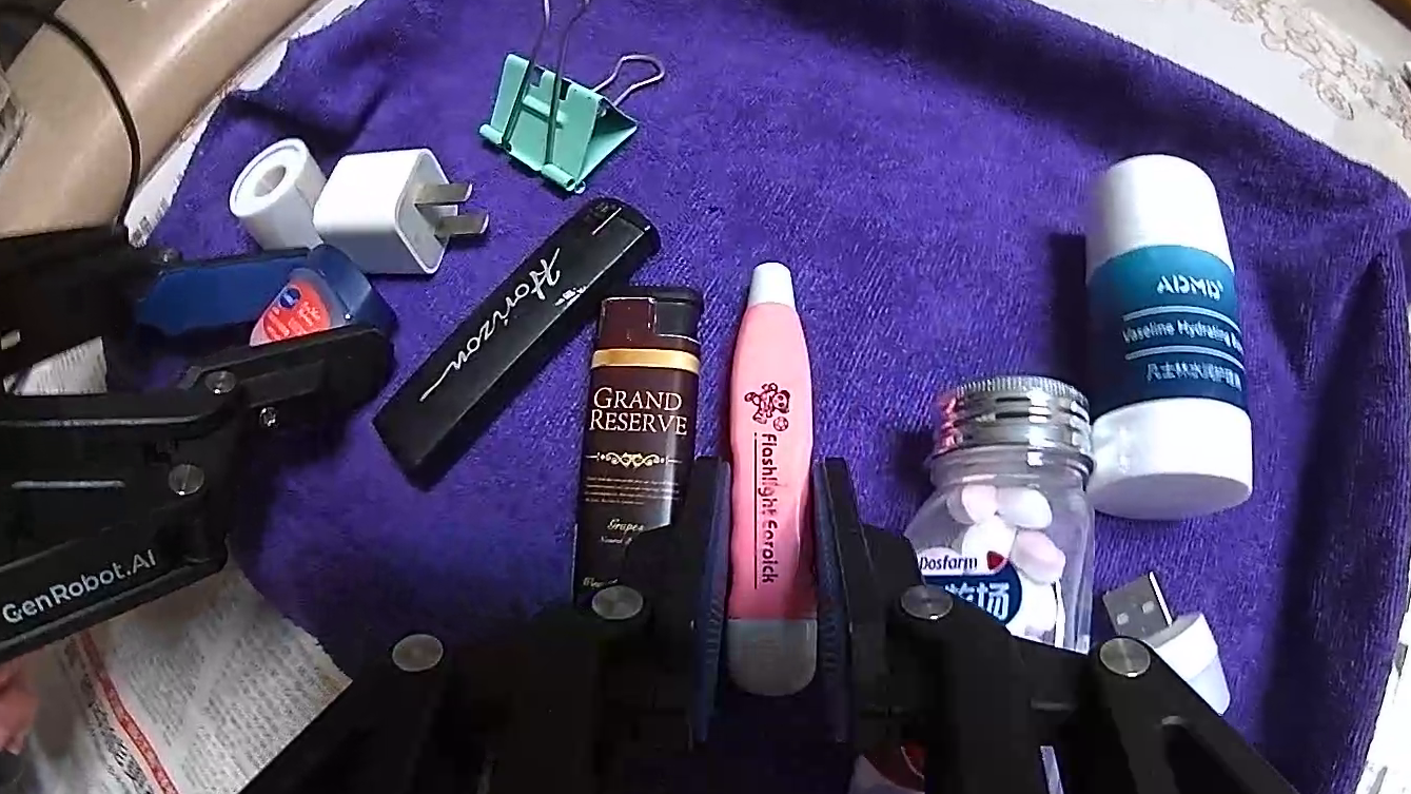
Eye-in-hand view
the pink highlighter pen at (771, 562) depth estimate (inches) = 4
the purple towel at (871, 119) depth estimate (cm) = 17
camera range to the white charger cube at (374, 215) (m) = 0.13
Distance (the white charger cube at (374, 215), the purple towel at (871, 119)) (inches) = 5
